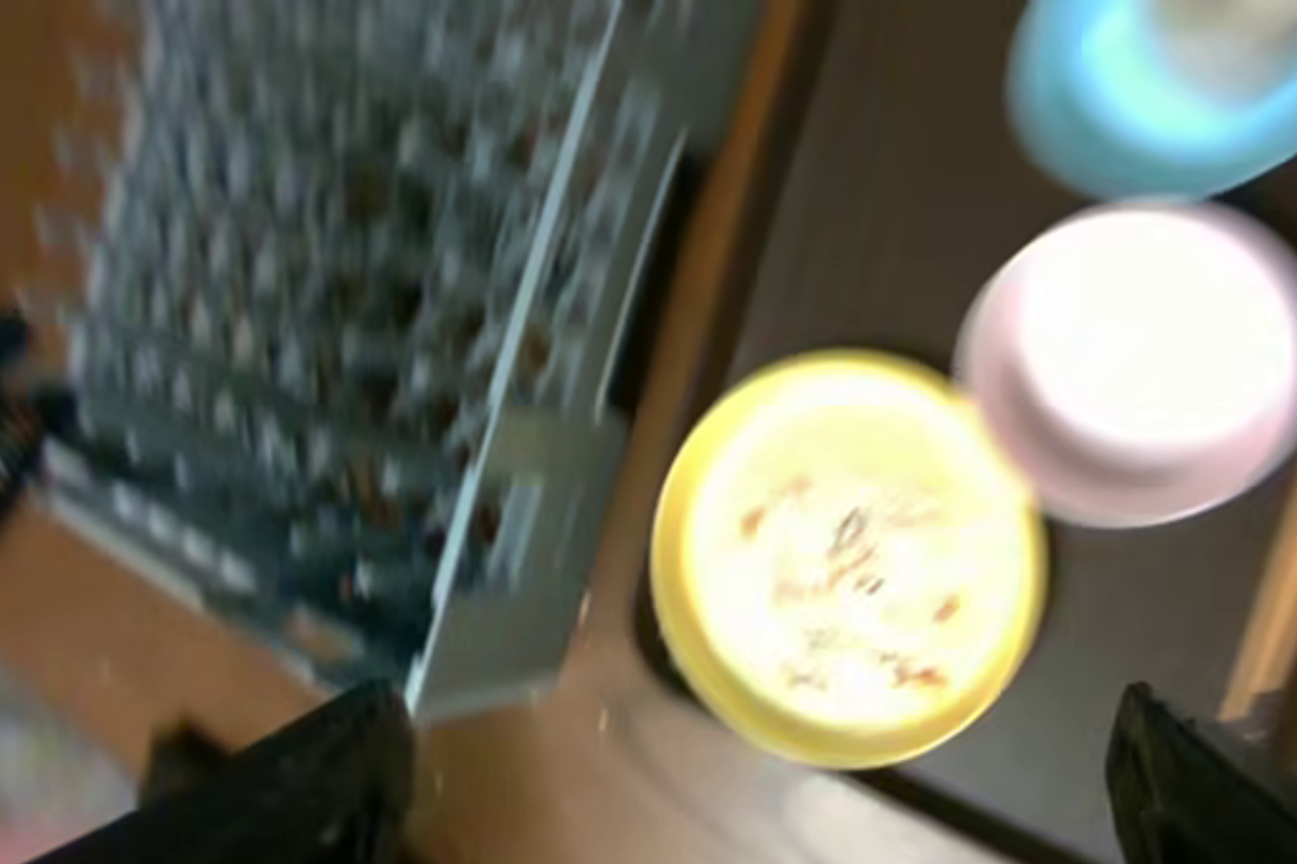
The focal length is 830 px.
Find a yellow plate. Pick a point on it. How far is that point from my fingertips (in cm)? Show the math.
Where the fingertips would meet: pixel (748, 754), depth ~ 9.5 cm
Yellow plate: pixel (890, 401), depth ~ 38.3 cm
Ahead = object depth - fingertip depth = 38.3 - 9.5 = 28.8 cm
Right of the fingertips ~ 6.5 cm
Down from the fingertips ~ -5.9 cm
Distance = sqrt(ahead**2 + right**2 + down**2) = sqrt(28.8**2 + 6.5**2 + (-5.9)**2) = 30.1 cm
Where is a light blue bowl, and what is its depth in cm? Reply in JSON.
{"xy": [1115, 125], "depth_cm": 34.2}
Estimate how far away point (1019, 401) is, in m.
0.36
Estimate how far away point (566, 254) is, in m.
0.37
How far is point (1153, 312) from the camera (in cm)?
33.8
